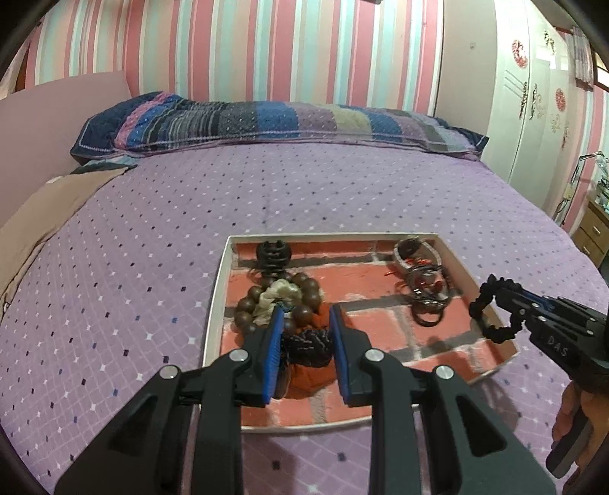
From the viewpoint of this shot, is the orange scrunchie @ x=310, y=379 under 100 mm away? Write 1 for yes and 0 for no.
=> 0
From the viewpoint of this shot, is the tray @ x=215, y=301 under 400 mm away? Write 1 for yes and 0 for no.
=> 1
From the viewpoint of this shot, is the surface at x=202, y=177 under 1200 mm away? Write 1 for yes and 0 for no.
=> 1
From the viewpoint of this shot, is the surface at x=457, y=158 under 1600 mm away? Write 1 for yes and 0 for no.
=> 1
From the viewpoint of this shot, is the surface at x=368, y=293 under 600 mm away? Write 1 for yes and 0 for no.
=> 1
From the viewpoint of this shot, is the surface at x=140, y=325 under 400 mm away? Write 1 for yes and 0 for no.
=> 1
